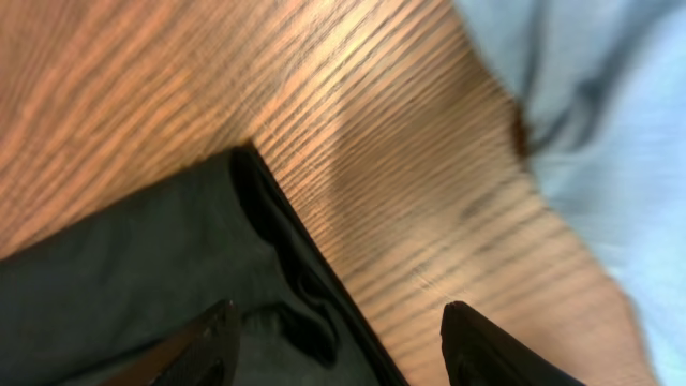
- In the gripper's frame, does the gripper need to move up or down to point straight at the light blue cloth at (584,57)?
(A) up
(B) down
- A
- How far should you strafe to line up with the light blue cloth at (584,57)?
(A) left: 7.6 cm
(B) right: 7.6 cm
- B
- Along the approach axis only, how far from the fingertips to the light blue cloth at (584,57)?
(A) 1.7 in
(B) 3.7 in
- A
